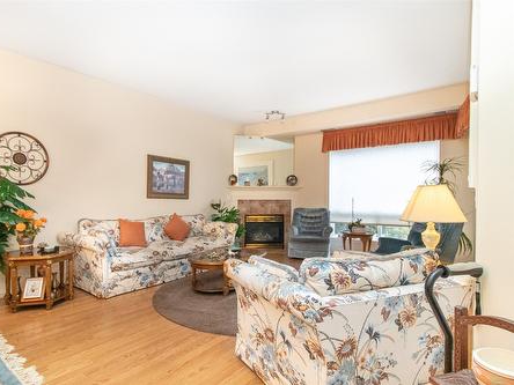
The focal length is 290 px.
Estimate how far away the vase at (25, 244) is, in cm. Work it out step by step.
Edge pixels: (25, 235), (25, 255)
True size ≈ 20.8 cm
Size in the image = 255 - 235 = 20 px
Depth = focal length × true size / size in the image = 290 × 20.8 / 20 = 301.6 cm
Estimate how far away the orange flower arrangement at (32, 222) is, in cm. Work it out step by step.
Edge pixels: (15, 223), (46, 223)
True size ≈ 31.4 cm
Size in the image = 46 - 15 = 31 px
Depth = focal length × true size / size in the image = 290 × 31.4 / 31 = 293.7 cm
